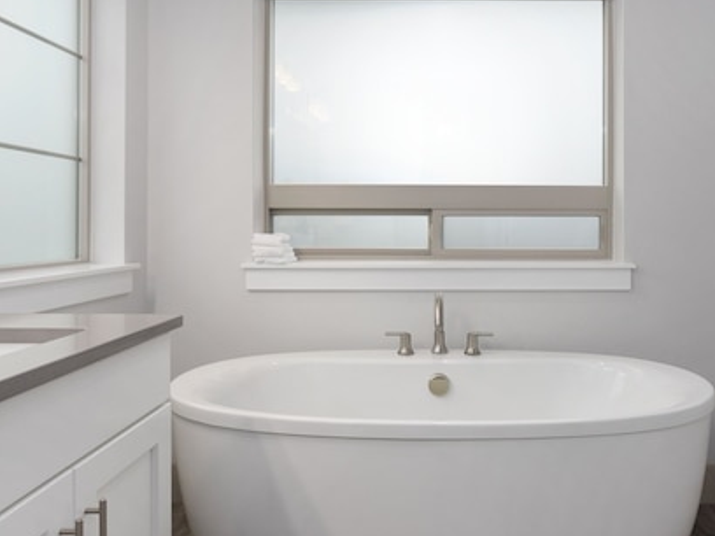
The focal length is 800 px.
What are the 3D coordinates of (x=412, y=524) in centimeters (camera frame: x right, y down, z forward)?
(13, 62, 193)

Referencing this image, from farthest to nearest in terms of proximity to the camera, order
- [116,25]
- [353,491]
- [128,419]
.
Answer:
[116,25], [353,491], [128,419]

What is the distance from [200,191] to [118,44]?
0.60 m

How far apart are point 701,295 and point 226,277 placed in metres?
1.85

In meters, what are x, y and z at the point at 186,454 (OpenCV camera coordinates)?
(-0.46, 0.50, 2.18)

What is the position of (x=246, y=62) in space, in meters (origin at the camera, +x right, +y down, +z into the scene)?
(-0.43, -0.79, 3.18)

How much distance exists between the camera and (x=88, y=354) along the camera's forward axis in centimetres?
129

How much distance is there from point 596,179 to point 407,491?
6.00ft

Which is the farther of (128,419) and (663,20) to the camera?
(663,20)

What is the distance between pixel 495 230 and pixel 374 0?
106 centimetres

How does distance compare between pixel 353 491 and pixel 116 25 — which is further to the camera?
pixel 116 25

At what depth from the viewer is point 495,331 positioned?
309 centimetres

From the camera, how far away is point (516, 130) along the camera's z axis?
3.27 metres

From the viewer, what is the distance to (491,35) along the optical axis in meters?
3.30

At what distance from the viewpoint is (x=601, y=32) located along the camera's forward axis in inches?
129

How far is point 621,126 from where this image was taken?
3097mm

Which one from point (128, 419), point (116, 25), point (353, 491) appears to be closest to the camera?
point (128, 419)

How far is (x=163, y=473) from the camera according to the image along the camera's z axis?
5.60ft

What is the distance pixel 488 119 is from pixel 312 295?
1011 millimetres

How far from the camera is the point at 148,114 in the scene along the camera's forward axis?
10.6ft

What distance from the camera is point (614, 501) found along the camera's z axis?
1.94 metres

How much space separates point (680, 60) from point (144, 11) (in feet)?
6.78

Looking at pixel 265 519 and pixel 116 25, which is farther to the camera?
pixel 116 25
